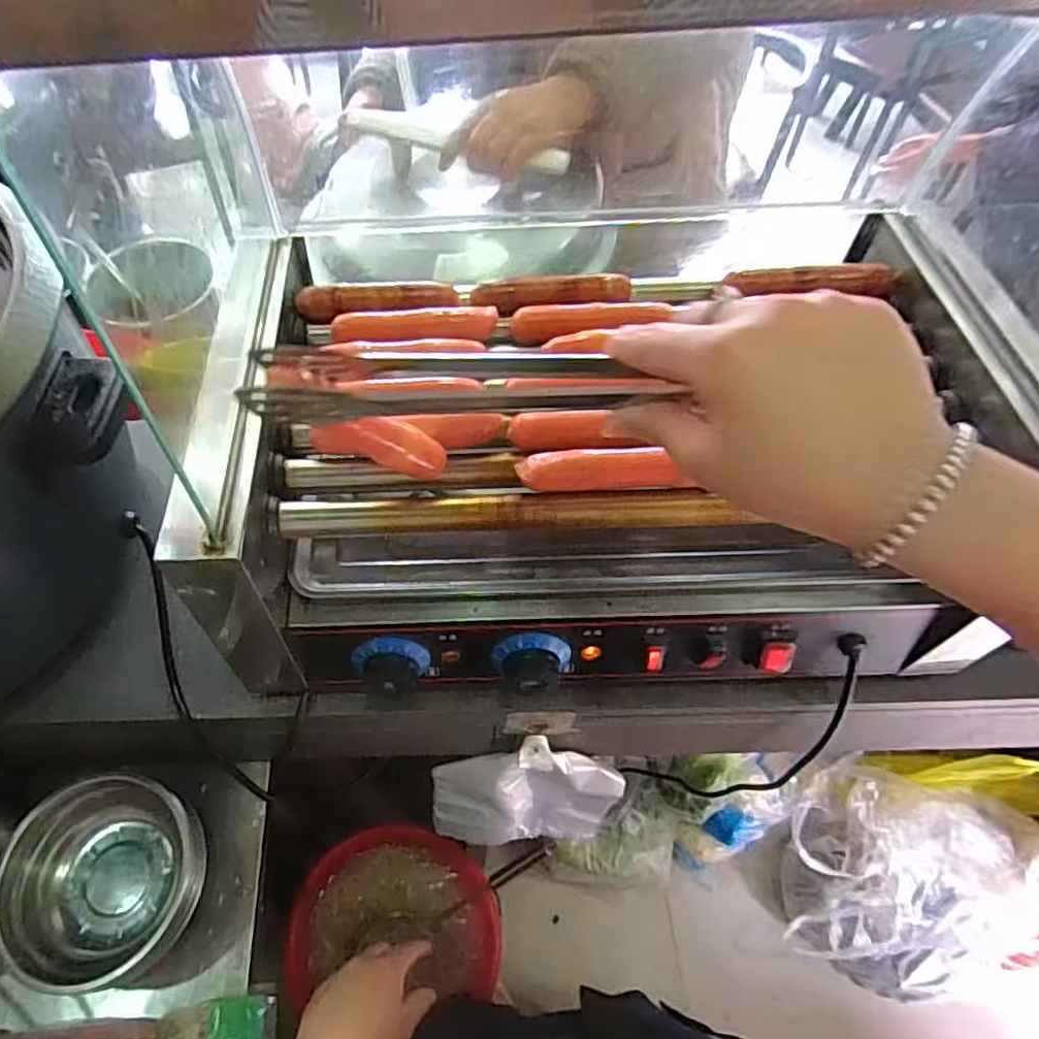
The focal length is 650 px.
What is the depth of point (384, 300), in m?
0.505
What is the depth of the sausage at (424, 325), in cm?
49.8
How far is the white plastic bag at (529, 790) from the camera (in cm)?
67.0
